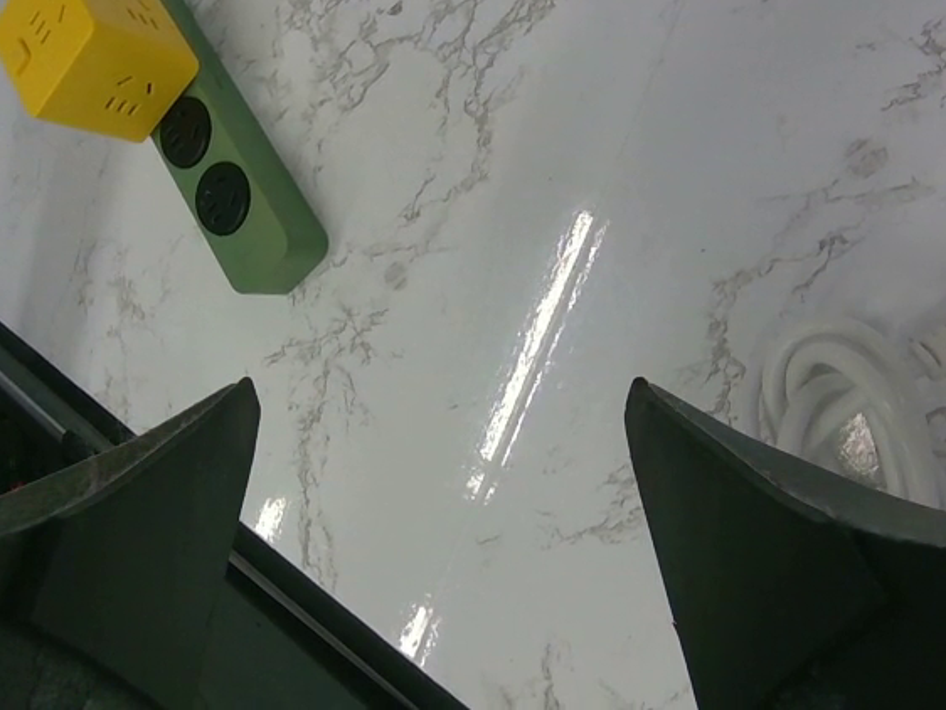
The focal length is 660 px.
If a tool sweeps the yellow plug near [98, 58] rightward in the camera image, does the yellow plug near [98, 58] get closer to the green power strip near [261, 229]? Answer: Yes.
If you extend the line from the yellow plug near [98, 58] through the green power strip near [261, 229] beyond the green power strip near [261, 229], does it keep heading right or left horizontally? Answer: Right.
